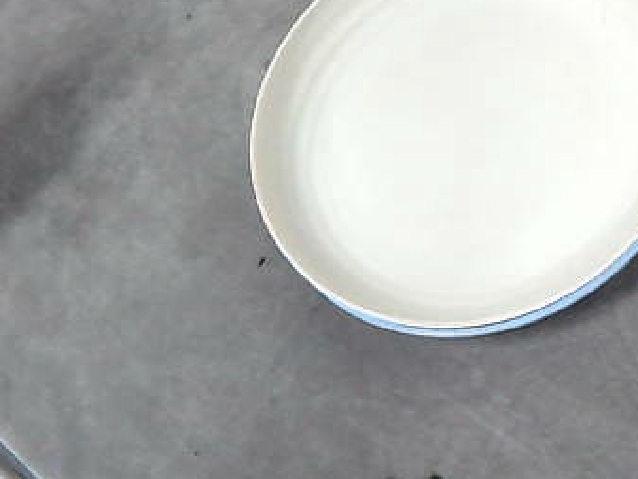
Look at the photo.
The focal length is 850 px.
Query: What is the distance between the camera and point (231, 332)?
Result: 42.6 cm
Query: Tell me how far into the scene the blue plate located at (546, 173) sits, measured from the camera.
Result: 37.8 cm
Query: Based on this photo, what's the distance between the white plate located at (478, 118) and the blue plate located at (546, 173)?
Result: 4.8 cm
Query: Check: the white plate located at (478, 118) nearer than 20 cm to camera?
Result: no
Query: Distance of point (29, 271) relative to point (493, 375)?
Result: 27.9 cm
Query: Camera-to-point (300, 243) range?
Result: 40.0 cm
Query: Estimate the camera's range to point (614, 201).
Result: 35.6 cm
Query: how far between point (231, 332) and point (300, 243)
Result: 6.2 cm
